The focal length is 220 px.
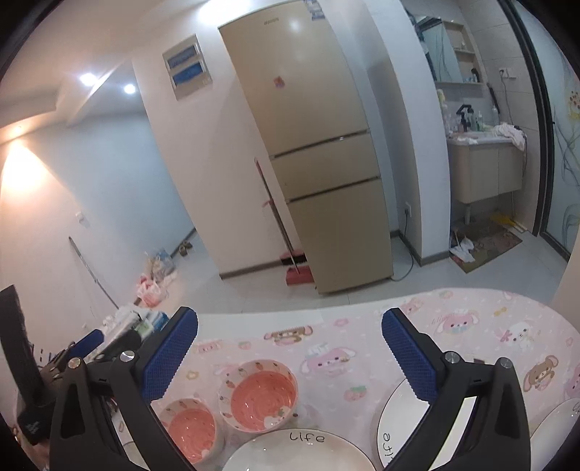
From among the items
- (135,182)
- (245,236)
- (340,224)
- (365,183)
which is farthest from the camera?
(135,182)

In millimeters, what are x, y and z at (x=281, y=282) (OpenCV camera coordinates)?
(-70, 303, 1775)

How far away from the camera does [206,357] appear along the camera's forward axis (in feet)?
1.331

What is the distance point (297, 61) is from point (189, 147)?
1066 mm

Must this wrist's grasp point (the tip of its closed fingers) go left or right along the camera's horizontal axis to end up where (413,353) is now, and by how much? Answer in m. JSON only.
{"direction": "right", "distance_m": 0.049}

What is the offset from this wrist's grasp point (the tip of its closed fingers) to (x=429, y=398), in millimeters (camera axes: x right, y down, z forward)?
(50, 20, -74)

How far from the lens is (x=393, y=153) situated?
4.335ft

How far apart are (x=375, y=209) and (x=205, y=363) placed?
3.498ft

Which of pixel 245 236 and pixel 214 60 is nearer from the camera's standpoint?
pixel 214 60

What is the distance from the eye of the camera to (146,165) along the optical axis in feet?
8.764

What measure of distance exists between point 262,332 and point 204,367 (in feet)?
0.482

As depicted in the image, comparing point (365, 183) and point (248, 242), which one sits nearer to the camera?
point (365, 183)

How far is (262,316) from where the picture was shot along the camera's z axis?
18.71 inches

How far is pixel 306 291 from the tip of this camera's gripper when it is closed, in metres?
1.493

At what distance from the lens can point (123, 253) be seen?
2115mm

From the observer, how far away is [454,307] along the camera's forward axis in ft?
1.027

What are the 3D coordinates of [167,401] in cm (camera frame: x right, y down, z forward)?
(-24.5, 31.6, 31.2)

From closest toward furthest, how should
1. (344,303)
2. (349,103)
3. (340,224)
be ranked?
1. (349,103)
2. (340,224)
3. (344,303)

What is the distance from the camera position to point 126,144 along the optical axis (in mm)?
2262

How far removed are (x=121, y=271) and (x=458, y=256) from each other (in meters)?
3.255

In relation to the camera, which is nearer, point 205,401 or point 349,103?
point 205,401

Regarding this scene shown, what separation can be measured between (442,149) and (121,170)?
3349mm

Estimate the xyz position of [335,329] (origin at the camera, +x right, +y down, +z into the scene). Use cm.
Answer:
(8.4, 15.7, 38.6)

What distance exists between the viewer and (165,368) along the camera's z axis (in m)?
0.070

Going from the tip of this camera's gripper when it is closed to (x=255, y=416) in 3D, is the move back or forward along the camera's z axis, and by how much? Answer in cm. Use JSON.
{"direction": "forward", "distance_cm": 13.2}

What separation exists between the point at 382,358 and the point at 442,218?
127.0 centimetres

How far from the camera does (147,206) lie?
263.9cm
